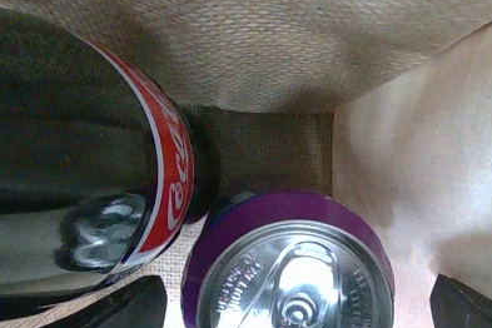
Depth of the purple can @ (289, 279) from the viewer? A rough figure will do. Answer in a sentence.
From the viewpoint of this photo, the purple can @ (289, 279) is 0.13 m away.

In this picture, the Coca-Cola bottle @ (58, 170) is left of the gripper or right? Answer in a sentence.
In this image, the Coca-Cola bottle @ (58, 170) sits on the gripper's left.

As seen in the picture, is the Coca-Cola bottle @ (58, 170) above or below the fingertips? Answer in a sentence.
In the picture, the Coca-Cola bottle @ (58, 170) is above the fingertips.

